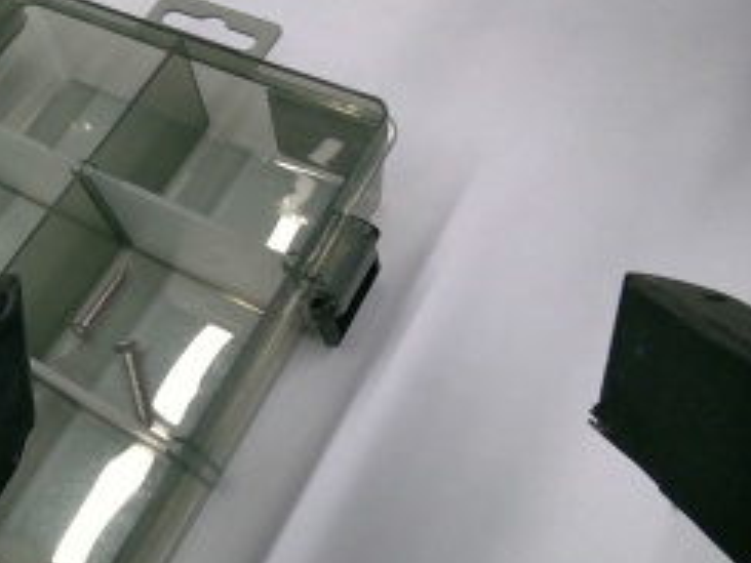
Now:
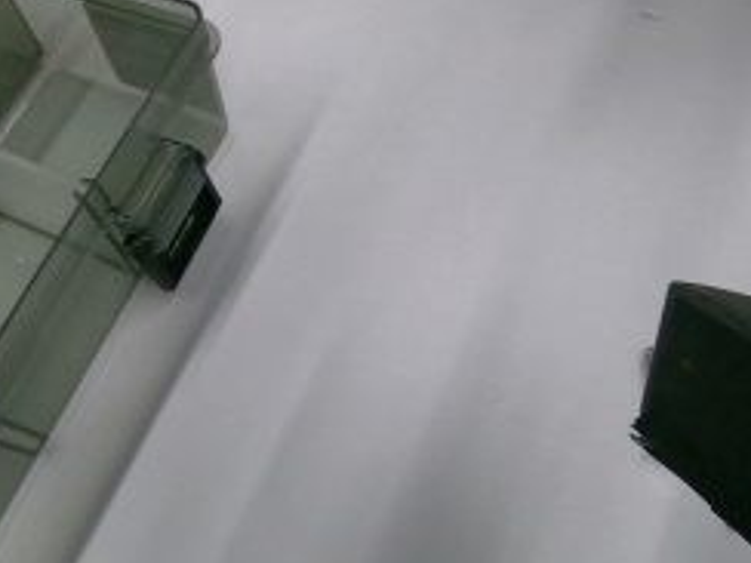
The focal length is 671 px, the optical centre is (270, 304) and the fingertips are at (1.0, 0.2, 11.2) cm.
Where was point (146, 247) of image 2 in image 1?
[331, 310]
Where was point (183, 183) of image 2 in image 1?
[364, 255]
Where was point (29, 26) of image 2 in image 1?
[203, 102]
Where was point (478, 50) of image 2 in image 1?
[610, 139]
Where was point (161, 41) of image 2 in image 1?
[336, 126]
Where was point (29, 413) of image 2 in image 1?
[212, 450]
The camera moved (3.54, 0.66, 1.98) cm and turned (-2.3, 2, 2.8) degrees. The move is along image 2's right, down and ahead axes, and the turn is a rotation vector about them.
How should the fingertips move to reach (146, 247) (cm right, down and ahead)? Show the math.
Same point in image 1: (331, 310)
Lens distortion: small
Corrected for the turn = (331, 310) rotated by (2.3, -2, -2.8) degrees = (307, 281)
Shift in x = 307 - 146 = 161 px
Pixels from centre = 307 - 270 = 37 px
Depth = (focal length * move right - pixels from centre * move ahead) / shift = (671 * 3.54 - 37 * 1.98) / 161 = (2375.34 - 73.26) / 161 = 2302.08 / 161 = 14.3 cm
Right of the camera = (x - centre x) * depth / focal length = (146 - 270) * 14.3 / 671 = -2.6 cm
Down from the camera = (y - centre y) * depth / focal length = (247 - 304) * 14.3 / 671 = -1.2 cm
Offset = (right, down, depth) - fingertips = (-2.6, -1.2, 14.3) - (1.0, 0.2, 11.2) = (-3.6, -1.4, 3.1) cm
Would closing now pinch that exact spot? no
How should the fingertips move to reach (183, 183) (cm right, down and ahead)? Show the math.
Same point in image 1: (364, 255)
Lens distortion: small
Corrected for the turn = (364, 255) rotated by (2.3, -2, -2.8) degrees = (337, 224)
Shift in x = 337 - 183 = 154 px
Pixels from centre = 337 - 270 = 67 px
Depth = (focal length * move right - pixels from centre * move ahead) / shift = (671 * 3.54 - 67 * 1.98) / 154 = (2375.34 - 132.66) / 154 = 2242.68 / 154 = 14.6 cm
Right of the camera = (x - centre x) * depth / focal length = (183 - 270) * 14.6 / 671 = -1.9 cm
Down from the camera = (y - centre y) * depth / focal length = (183 - 304) * 14.6 / 671 = -2.6 cm
Offset = (right, down, depth) - fingertips = (-1.9, -2.6, 14.6) - (1.0, 0.2, 11.2) = (-2.9, -2.8, 3.4) cm
Would closing now pinch that exact spot? no
